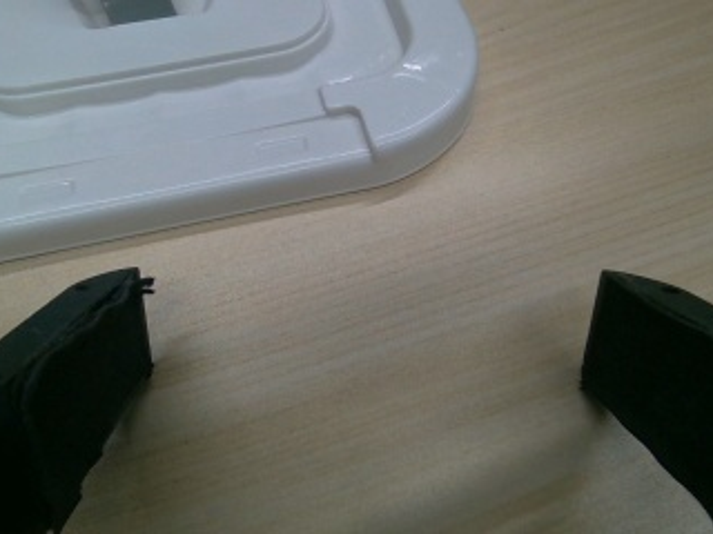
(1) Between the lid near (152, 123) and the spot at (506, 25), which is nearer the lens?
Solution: the lid near (152, 123)
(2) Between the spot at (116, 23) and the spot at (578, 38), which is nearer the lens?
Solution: the spot at (116, 23)
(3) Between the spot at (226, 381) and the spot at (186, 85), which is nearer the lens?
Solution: the spot at (226, 381)
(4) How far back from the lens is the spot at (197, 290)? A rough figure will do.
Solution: 0.11 m
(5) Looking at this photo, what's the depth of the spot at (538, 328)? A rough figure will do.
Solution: 0.11 m
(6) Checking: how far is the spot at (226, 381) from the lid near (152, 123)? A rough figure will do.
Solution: 0.07 m
